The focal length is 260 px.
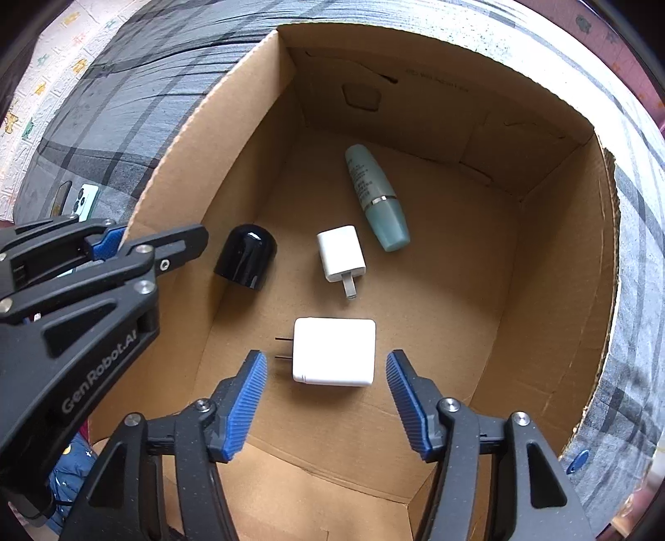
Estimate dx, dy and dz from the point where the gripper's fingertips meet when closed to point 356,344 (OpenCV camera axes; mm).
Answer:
(16, -3, 21)

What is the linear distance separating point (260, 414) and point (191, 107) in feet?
1.154

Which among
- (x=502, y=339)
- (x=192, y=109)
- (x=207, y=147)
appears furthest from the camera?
(x=192, y=109)

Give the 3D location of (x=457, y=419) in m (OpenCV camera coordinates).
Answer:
(0.041, 0.041, 0.066)

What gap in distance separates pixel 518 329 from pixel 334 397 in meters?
0.136

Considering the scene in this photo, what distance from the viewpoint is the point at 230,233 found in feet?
0.539

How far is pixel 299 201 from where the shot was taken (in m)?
0.191

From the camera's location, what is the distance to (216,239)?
0.506 ft

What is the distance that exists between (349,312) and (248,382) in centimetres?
10.0

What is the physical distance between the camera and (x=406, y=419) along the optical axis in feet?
0.275

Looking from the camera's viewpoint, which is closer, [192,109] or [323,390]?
[323,390]

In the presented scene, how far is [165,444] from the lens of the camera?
0.059 meters

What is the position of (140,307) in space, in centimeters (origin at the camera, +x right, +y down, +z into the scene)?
(-5.4, 0.5, 5.9)

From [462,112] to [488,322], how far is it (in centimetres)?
15.0

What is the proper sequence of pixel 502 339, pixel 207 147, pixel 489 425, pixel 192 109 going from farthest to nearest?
pixel 192 109 → pixel 502 339 → pixel 207 147 → pixel 489 425

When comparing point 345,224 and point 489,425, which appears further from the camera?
point 345,224

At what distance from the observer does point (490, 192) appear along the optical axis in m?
0.171

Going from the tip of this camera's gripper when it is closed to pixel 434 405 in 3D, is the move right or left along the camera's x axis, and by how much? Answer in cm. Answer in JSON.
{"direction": "right", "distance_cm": 3.5}

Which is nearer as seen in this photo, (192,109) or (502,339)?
(502,339)

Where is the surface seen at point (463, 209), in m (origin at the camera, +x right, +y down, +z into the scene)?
(0.105, -0.062, 0.173)

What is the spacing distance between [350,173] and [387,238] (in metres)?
0.061

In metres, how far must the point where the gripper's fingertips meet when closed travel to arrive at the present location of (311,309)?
0.059

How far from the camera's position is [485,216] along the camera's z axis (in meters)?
0.170

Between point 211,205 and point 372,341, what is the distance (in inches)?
4.94

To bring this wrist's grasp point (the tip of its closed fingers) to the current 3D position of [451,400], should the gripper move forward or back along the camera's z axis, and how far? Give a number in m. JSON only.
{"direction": "back", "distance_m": 0.054}

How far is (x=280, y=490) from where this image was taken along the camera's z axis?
135 mm

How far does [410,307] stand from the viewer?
0.173 metres
